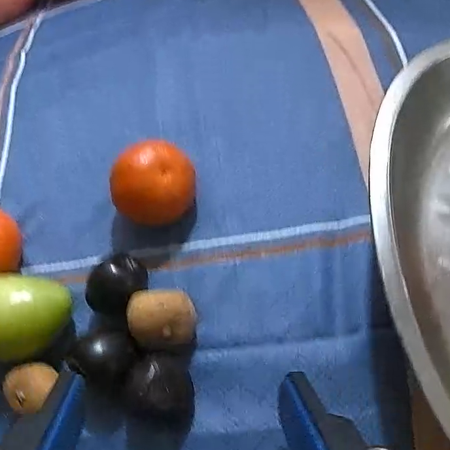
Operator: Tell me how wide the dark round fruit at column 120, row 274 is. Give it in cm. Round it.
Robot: I'd say 2 cm.
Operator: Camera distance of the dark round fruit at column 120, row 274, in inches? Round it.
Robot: 6 in from the camera.
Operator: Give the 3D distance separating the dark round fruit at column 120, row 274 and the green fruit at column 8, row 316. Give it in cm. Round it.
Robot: It's about 5 cm.
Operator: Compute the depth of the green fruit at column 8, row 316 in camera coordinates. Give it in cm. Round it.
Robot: Around 15 cm.
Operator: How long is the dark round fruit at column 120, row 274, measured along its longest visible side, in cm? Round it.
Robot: It's about 3 cm long.
